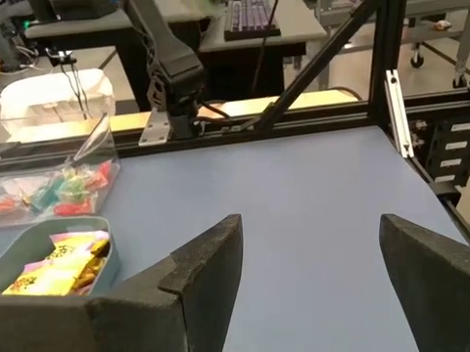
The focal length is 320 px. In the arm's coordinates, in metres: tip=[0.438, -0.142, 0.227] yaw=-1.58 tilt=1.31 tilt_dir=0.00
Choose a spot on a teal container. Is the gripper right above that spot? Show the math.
Teal container: at (30, 247)
Spot straight below the gripper: below the image
Gap right in the image ≈ -0.309 m
Gap up in the image ≈ 0.170 m
Image right, in the arm's axes = (cos(yaw), sin(yaw)) = (cos(-1.58), sin(-1.58)) = (-0.009, -1.000)
Image up, in the arm's axes = (-sin(yaw), cos(yaw)) = (1.000, -0.009)
Move = gap right · image right + gap up · image up = -0.309 · (-0.009, -1.000) + 0.170 · (1.000, -0.009) = (0.173, 0.307) m
New position = tip + move = (0.438, -0.142) + (0.173, 0.307) = (0.611, 0.165) m
Length of the move = √(0.173² + 0.307²) = 0.352 m
Lined up (within 0.02 m)? 0.352 ≥ 0.02, so no
